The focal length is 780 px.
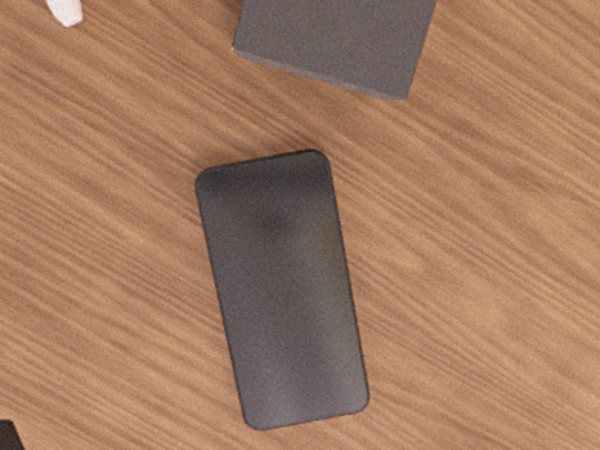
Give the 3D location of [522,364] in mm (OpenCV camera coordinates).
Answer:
(129, 81, 446)

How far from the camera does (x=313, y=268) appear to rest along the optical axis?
0.42 m

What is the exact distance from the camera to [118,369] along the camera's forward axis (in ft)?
1.44

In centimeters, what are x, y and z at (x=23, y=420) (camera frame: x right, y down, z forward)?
(-15.8, 11.2, 44.1)

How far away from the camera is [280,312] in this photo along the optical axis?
0.43m

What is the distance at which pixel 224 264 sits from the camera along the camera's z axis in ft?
1.38

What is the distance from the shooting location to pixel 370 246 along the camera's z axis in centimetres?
43.2

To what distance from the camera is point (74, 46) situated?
409 millimetres

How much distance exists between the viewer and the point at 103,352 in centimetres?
43.6

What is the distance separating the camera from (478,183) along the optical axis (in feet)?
1.41

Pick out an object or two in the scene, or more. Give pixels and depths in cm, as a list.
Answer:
- box (332, 23): 33.1 cm
- phone (284, 287): 42.5 cm
